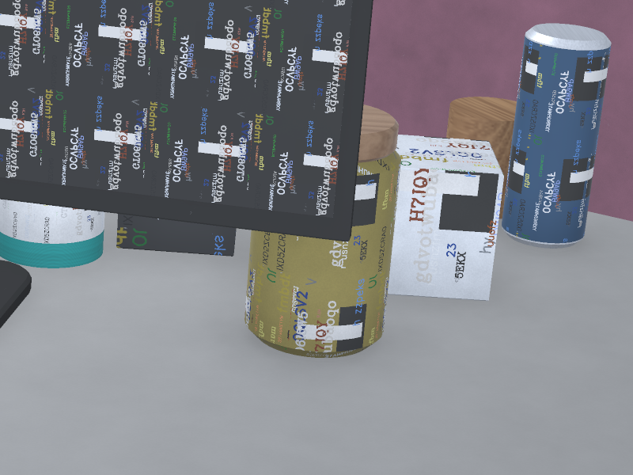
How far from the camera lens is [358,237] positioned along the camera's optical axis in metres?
0.895

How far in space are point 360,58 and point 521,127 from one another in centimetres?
28.4

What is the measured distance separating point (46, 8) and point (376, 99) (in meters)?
0.819

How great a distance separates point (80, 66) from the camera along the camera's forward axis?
85.2cm

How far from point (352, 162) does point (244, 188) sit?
2.15 inches

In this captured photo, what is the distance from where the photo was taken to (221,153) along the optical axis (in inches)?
33.71

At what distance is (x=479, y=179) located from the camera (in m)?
0.990

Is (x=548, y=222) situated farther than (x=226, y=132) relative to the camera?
Yes

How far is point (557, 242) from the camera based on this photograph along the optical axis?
3.629 feet

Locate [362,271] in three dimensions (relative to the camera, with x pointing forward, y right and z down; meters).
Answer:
(0.903, 0.024, 0.018)

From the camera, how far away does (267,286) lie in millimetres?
911

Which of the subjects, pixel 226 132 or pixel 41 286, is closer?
pixel 226 132

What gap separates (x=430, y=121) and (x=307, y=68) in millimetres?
794

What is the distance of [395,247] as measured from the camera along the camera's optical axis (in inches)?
39.45

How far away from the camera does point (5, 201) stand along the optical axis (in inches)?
39.52

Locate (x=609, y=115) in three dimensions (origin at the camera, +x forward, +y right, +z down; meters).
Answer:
(1.542, 0.256, -0.107)

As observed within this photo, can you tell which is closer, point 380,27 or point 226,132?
point 226,132
